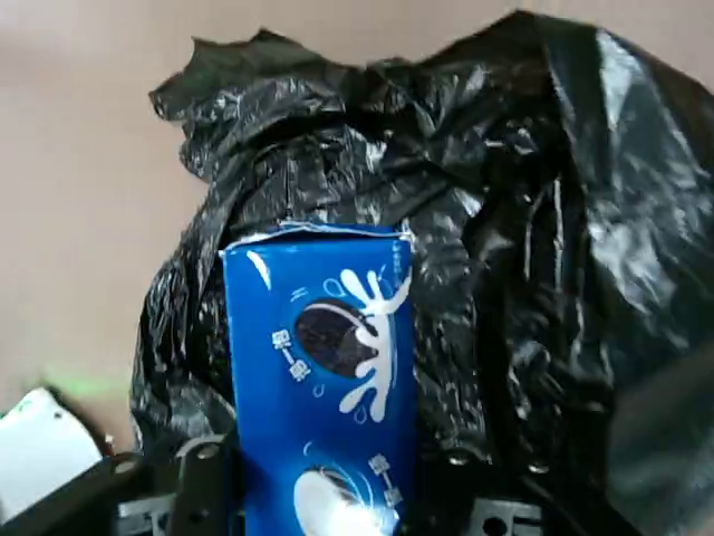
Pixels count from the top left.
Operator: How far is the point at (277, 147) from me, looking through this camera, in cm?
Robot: 27.6
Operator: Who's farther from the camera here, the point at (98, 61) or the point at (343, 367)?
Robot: point at (98, 61)
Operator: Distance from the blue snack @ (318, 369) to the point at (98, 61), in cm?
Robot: 38.5
